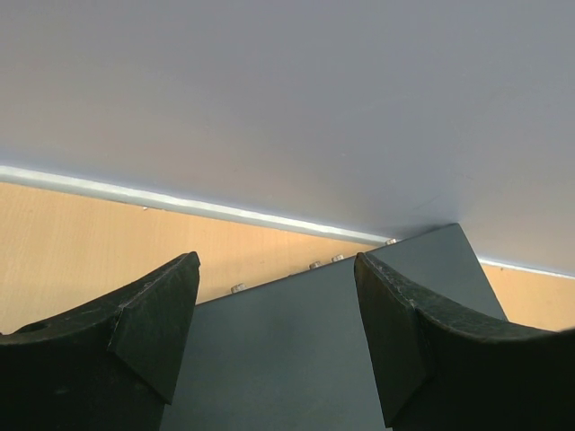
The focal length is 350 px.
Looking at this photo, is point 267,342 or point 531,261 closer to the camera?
point 267,342

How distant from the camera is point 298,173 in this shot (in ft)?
0.835

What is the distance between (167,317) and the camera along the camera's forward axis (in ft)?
0.374

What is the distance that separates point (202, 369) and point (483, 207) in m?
0.273

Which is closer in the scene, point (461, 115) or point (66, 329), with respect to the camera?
point (66, 329)

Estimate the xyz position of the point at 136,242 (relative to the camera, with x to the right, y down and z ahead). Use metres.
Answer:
(-0.104, 0.015, 0.236)

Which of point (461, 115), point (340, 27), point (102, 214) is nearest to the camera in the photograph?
point (340, 27)

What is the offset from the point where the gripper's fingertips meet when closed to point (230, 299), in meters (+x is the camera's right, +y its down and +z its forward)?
(-0.029, 0.030, 0.056)

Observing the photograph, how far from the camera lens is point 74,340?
2.59 inches

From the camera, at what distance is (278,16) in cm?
14.5

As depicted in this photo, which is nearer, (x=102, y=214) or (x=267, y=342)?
(x=267, y=342)

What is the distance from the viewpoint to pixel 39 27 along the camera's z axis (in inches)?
5.59

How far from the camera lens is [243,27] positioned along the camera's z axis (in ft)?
0.484

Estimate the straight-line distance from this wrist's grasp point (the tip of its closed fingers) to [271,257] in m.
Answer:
0.135

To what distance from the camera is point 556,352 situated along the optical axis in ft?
0.140

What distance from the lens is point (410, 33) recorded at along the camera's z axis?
0.154 m

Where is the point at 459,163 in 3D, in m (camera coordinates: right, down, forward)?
(0.122, -0.041, 0.251)

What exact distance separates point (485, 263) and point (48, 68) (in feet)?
1.486

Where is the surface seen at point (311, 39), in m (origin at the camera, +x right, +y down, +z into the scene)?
(0.009, -0.080, 0.154)

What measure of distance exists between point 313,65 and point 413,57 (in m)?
0.048

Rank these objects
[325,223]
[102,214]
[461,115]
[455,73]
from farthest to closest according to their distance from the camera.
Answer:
1. [325,223]
2. [102,214]
3. [461,115]
4. [455,73]

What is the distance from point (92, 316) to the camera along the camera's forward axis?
0.267 feet

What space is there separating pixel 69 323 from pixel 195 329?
118 mm

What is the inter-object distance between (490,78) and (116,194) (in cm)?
24.0

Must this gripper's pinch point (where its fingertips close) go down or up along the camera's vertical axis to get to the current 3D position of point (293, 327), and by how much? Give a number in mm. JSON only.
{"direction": "down", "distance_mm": 49}

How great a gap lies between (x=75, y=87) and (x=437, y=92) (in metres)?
0.184

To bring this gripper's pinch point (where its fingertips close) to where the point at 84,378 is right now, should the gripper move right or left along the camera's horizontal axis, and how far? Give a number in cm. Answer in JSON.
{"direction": "left", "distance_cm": 3.5}
